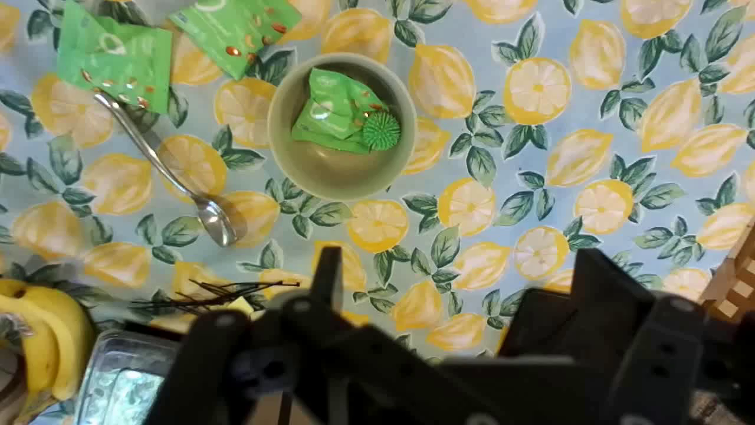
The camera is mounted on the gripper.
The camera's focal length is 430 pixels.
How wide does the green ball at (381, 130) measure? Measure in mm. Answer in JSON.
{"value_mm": 39}
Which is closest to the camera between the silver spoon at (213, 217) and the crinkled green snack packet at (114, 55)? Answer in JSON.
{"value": "crinkled green snack packet"}
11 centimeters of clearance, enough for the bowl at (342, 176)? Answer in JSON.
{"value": false}
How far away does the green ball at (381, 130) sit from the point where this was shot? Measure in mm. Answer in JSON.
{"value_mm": 443}
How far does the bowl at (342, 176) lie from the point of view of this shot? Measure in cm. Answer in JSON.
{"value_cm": 47.9}
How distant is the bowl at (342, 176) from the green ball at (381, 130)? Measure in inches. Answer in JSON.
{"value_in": 2.8}
